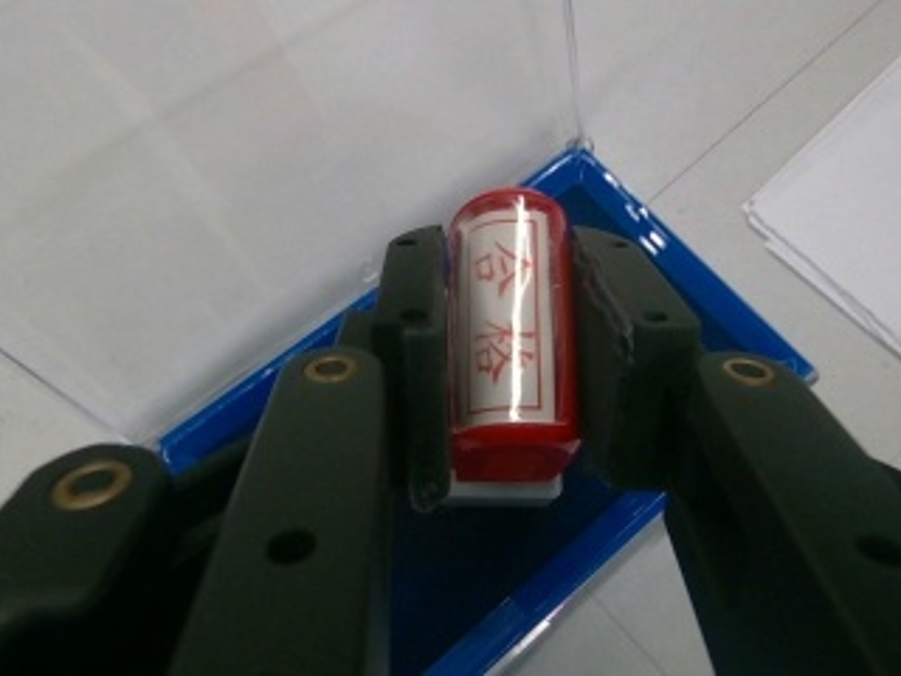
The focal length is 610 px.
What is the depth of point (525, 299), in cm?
10.1
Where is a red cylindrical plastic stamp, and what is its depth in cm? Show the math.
Pixel: (516, 429)
Edge pixels: (507, 189), (517, 479)
Apparent size = sqrt((517 - 507)^2 + (479 - 189)^2) = 290 px
Real size: about 5.0 cm
Depth = focal length * real size / apparent size = 610 * 5.0 / 290 = 10.5 cm
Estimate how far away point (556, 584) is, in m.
0.129
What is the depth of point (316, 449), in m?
0.065
